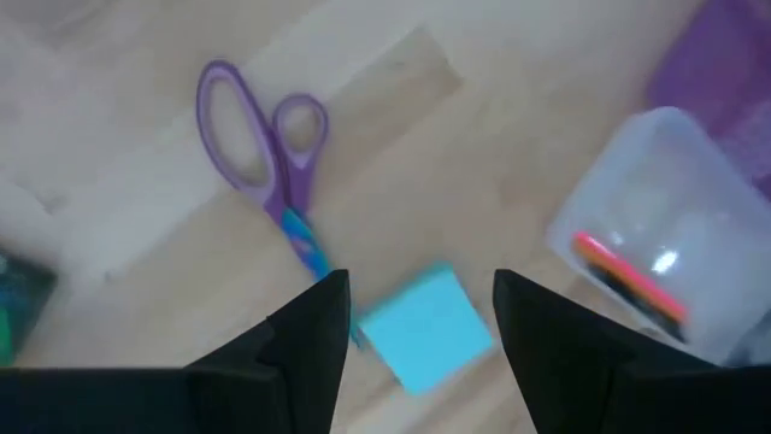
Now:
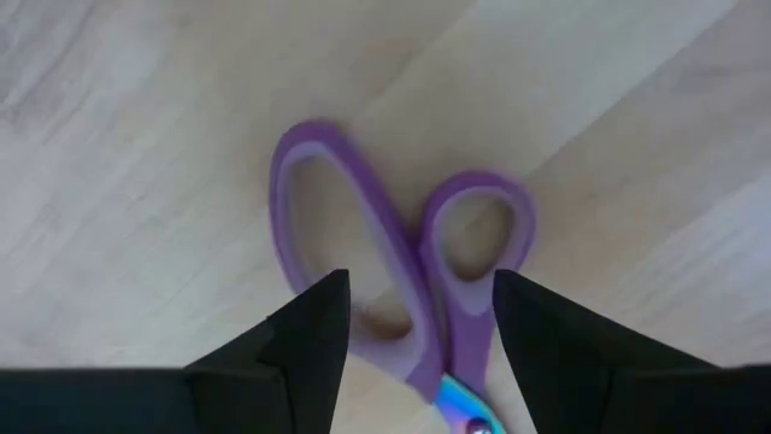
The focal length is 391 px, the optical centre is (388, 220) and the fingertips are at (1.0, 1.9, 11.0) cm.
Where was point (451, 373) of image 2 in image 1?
[290, 206]
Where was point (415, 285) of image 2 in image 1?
[271, 153]
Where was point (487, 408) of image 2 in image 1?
[312, 233]
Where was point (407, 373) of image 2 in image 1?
[263, 201]
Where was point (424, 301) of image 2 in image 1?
[275, 161]
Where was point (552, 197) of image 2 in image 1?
[339, 112]
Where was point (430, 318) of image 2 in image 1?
[278, 170]
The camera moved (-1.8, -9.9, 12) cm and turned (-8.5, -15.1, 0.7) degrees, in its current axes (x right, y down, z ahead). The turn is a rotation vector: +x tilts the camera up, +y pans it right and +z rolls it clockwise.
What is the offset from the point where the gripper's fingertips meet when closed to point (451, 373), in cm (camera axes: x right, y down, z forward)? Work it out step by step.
Same point in image 1: (290, 206)
Lens distortion: small
Without the rotation = (290, 206) rotated by (8.5, 15.1, -0.7) degrees = (394, 149)
Shift in y = 149 − 373 = -224 px
Pixels from centre = 149 − 220 = -71 px
Depth = (focal length × move down − pixels from centre × move ahead) / shift = (391 × (-9.9) − (-71) × 12) / (-224) = (-3870.9 − (-852)) / (-224) = -3018.9 / (-224) = 13.5 cm
Right of the camera = (x − centre x) × depth / focal length = (451 − 388) × 13.5 / 391 = 2.2 cm
Down from the camera = (y − centre y) × depth / focal length = (373 − 220) × 13.5 / 391 = 5.3 cm
From the fingertips = (right, down, depth) − fingertips = (2.2, 5.3, 13.5) − (1.0, 1.9, 11.0) = (1.2, 3.4, 2.5) cm
Between the fingers? no
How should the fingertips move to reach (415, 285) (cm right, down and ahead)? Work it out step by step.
Same point in image 1: (271, 153)
Lens distortion: small
Without the rotation = (271, 153) rotated by (8.5, 15.1, -0.7) degrees = (374, 96)
Shift in y = 96 − 285 = -189 px
Pixels from centre = 96 − 220 = -124 px
Depth = (focal length × move down − pixels from centre × move ahead) / shift = (391 × (-9.9) − (-124) × 12) / (-189) = (-3870.9 − (-1488)) / (-189) = -2382.9 / (-189) = 12.6 cm
Right of the camera = (x − centre x) × depth / focal length = (415 − 388) × 12.6 / 391 = 0.9 cm
Down from the camera = (y − centre y) × depth / focal length = (285 − 220) × 12.6 / 391 = 2.1 cm
From the fingertips = (right, down, depth) − fingertips = (0.9, 2.1, 12.6) − (1.0, 1.9, 11.0) = (-0.1, 0.2, 1.6) cm
Between the fingers? maybe
